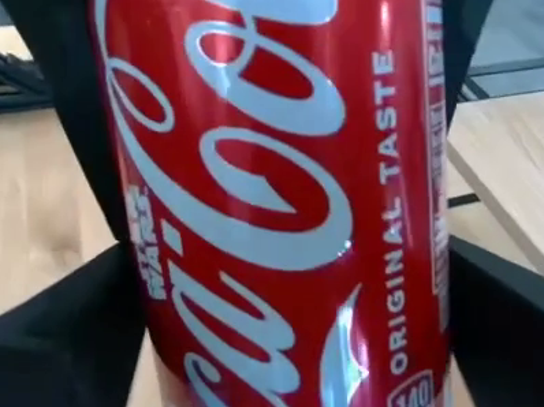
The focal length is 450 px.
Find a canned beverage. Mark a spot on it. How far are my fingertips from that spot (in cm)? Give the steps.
Where the fingertips would meet: pixel (290, 254), depth ≈ 10.9 cm
Canned beverage: pixel (268, 30), depth ≈ 6.1 cm
Forward = object depth − fingertip depth = 6.1 − 10.9 = -4.8 cm
Right of the fingertips ≈ -0.8 cm
Down from the fingertips ≈ -3.9 cm
Total distance = √(forward² + right² + down²) = √((-4.8)² + (-0.8)² + (-3.9)²) = 6.2 cm
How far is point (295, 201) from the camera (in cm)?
6.6
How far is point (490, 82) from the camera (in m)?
2.045
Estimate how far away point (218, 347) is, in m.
0.074
